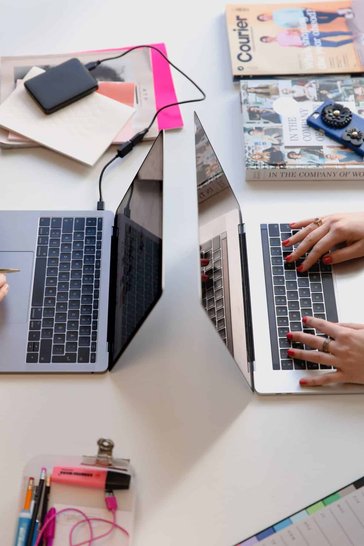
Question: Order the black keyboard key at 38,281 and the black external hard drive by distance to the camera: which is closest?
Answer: It looks like the black keyboard key is nearer.

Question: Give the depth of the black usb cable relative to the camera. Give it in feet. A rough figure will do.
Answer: It's 5ft away.

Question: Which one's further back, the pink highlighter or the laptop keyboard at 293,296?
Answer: It would be the laptop keyboard.

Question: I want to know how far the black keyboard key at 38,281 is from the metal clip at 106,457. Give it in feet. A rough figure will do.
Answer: approx 1ft

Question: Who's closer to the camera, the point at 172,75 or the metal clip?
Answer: That would be the metal clip.

